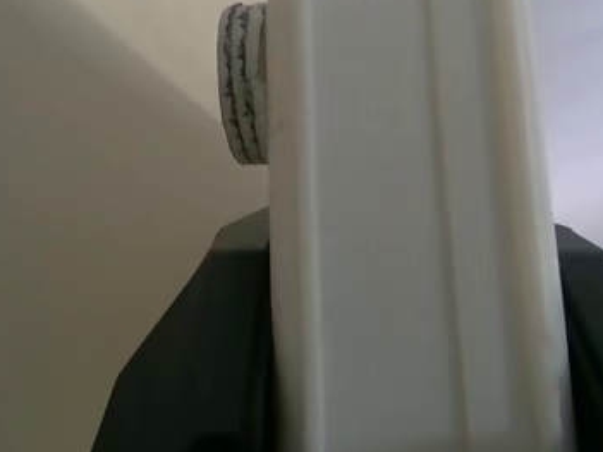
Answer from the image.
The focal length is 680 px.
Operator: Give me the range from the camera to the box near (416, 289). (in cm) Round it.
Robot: The depth is 6 centimeters.
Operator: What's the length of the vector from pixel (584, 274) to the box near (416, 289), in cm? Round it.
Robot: The distance is about 2 centimeters.
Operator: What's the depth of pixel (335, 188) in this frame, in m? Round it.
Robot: Depth: 0.07 meters.
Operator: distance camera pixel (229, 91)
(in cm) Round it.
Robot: Around 8 centimeters.
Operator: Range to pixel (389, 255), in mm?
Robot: It's about 64 millimeters away.
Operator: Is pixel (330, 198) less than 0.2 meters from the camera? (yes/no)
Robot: yes
